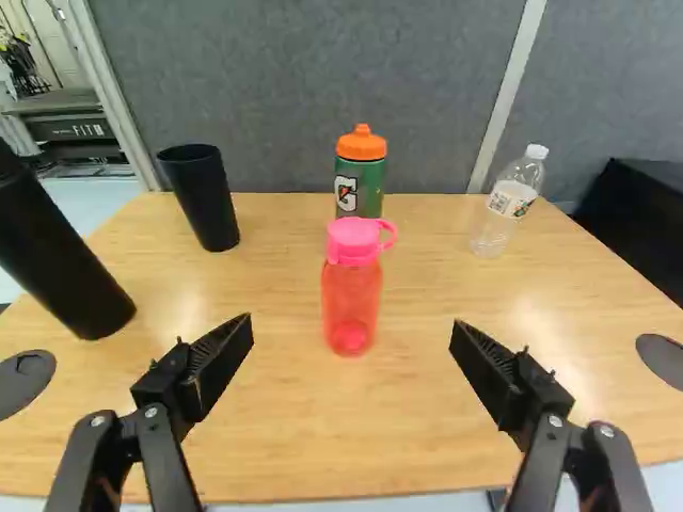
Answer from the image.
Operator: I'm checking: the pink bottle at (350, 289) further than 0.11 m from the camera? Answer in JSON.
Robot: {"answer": true}
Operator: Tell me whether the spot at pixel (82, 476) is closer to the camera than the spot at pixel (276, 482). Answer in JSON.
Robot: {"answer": true}
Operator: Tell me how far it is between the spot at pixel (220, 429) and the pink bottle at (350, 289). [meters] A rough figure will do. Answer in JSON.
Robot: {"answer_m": 0.20}
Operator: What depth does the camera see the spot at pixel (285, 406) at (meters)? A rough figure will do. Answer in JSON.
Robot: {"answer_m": 0.27}
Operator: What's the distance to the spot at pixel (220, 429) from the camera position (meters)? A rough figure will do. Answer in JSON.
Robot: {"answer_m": 0.26}
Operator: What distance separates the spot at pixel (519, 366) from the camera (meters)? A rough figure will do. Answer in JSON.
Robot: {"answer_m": 0.12}
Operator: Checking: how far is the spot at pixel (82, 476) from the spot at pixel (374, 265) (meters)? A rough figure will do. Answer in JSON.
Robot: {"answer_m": 0.21}
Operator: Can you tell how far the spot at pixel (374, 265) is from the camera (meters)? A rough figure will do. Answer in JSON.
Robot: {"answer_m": 0.24}
